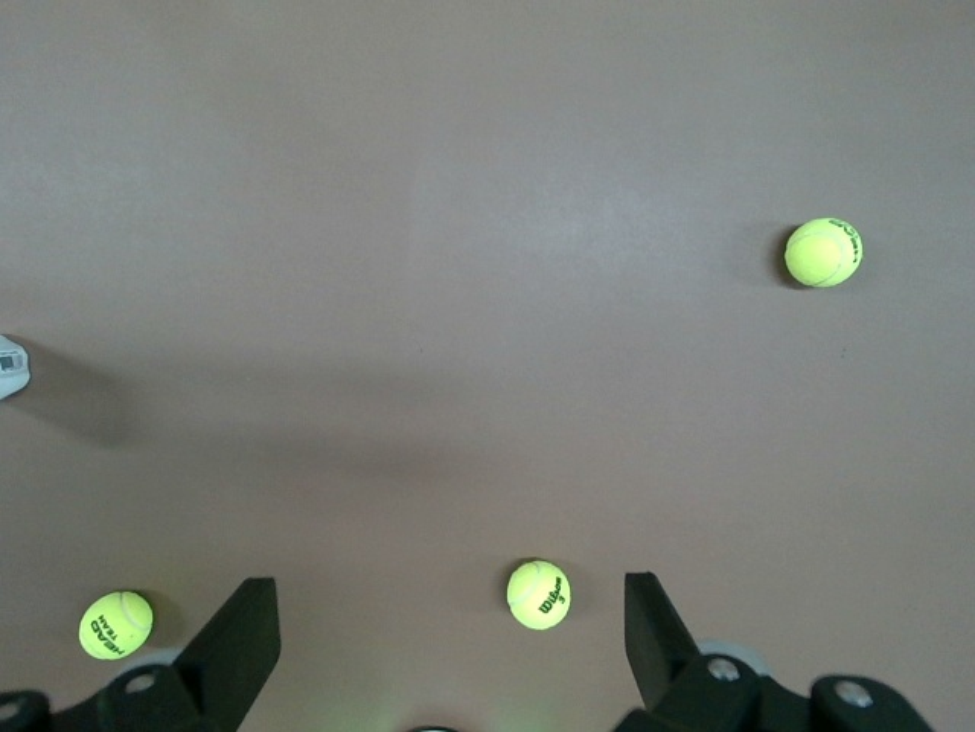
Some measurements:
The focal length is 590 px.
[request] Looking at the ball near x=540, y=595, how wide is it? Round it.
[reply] 7 cm
